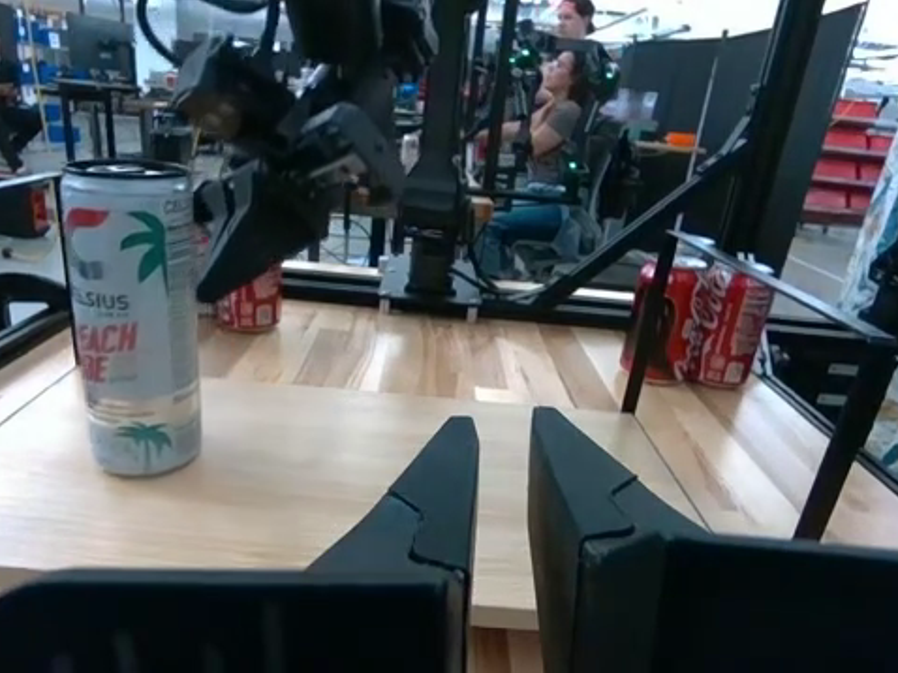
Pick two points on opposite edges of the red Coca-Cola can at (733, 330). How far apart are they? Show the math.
Actual size: about 6.4 cm
Edges: (701, 320), (760, 339)
Size in the image = sqrt((760 - 701)^2 + (339 - 320)^2) = 62 px
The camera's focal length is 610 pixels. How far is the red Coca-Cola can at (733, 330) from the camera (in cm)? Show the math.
Distance from the camera = focal length * actual size / size in the image = 610 * 6.4 / 62 = 63.0 cm
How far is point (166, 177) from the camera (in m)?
0.295
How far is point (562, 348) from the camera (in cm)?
69.8
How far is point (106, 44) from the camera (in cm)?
414.2
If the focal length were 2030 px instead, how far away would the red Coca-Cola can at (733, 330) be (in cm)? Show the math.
Distance from the camera = focal length * actual size / size in the image = 2030 * 6.4 / 62 = 209.5 cm
